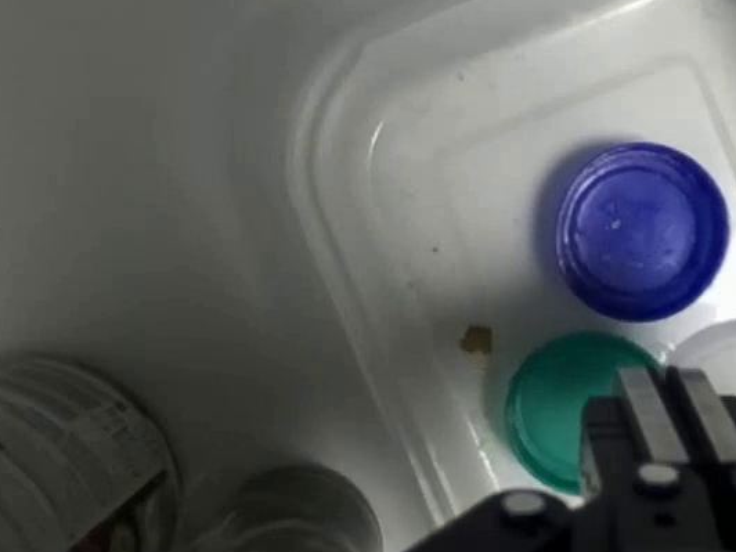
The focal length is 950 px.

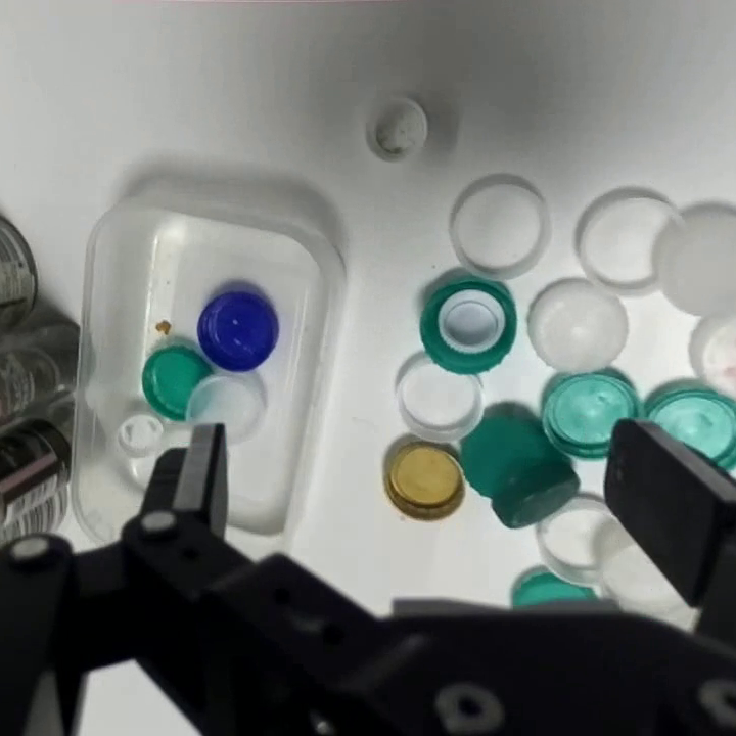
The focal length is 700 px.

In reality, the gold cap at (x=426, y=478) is 4.0cm wide.
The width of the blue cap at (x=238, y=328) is 4.3cm.
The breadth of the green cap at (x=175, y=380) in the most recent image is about 2.8cm.
